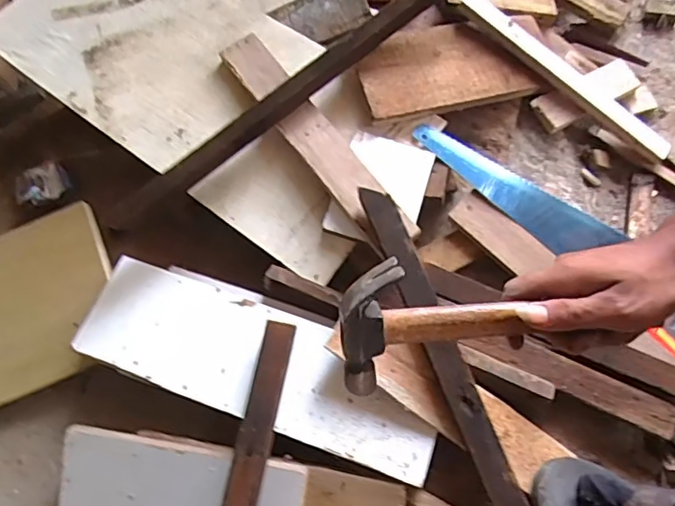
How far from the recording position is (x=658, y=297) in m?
0.354

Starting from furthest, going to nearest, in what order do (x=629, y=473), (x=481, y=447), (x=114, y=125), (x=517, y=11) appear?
(x=517, y=11) > (x=114, y=125) > (x=629, y=473) > (x=481, y=447)

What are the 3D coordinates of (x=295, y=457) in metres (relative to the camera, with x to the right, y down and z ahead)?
(-0.042, 0.208, 0.579)

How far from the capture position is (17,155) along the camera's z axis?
0.762 metres

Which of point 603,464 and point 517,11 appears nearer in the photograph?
point 603,464

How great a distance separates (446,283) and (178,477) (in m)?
0.352

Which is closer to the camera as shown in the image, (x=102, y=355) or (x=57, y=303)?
(x=102, y=355)

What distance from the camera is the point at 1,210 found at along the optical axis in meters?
0.753

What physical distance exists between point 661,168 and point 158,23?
702mm

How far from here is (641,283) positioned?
14.05 inches

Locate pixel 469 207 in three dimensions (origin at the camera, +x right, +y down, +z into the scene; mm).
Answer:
(162, -56, 661)

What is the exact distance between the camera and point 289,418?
586 millimetres

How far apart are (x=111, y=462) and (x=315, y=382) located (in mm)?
229

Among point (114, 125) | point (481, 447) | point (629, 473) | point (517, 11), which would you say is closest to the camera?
point (481, 447)

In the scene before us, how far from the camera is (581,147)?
733 millimetres

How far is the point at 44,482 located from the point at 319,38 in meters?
0.631

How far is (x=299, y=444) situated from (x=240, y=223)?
25.3 centimetres

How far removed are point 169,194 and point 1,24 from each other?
0.328 metres

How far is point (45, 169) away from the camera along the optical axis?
2.458 feet

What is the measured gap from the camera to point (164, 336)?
0.627 meters

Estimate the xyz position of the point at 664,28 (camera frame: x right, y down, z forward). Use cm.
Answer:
(50.7, -34.9, 80.8)

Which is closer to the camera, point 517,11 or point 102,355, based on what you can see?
point 102,355

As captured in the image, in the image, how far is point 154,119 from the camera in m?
0.687
